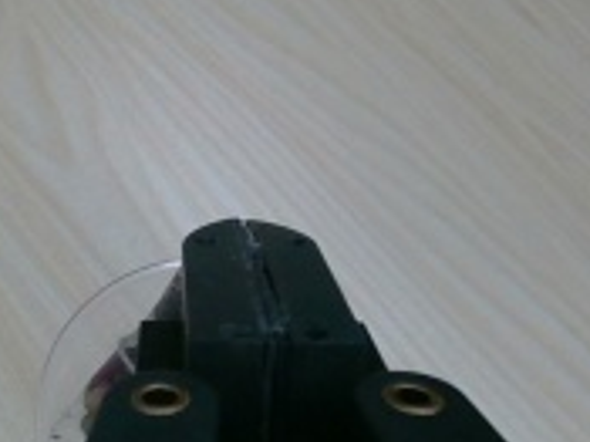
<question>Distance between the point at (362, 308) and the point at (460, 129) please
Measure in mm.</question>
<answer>106 mm.</answer>
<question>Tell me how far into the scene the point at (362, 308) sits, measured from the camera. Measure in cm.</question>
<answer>27.7 cm.</answer>
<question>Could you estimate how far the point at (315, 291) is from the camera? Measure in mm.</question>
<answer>94 mm.</answer>
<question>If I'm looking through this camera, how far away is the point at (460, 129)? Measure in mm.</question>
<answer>339 mm.</answer>
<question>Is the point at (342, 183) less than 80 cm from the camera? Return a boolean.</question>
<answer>True</answer>
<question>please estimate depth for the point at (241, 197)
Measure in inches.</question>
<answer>11.3 in.</answer>
